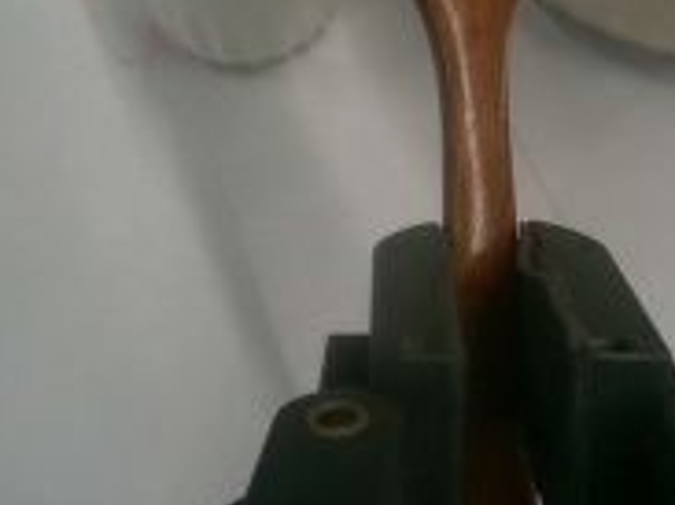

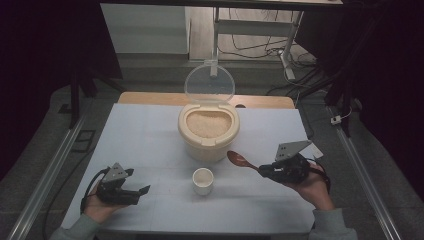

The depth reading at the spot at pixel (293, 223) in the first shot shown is 24 cm.
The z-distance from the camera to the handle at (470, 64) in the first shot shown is 9 cm.
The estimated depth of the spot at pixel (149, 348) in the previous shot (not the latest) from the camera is 23 cm.
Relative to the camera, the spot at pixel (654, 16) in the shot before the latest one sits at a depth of 23 cm.
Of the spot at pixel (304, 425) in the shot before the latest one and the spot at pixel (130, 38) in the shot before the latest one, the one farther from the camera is the spot at pixel (130, 38) in the shot before the latest one.
